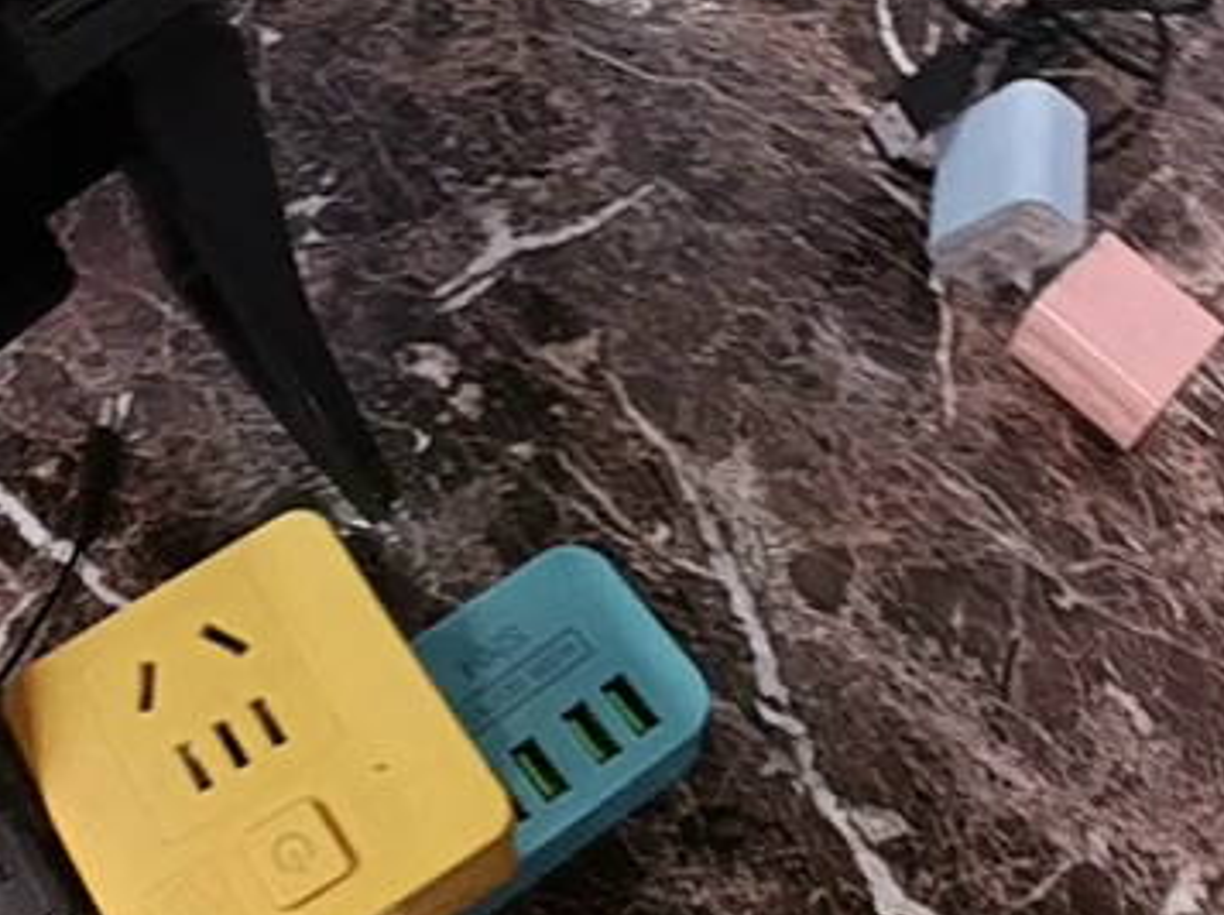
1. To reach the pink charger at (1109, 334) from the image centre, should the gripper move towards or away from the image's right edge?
towards
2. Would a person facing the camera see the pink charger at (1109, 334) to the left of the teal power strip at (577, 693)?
yes
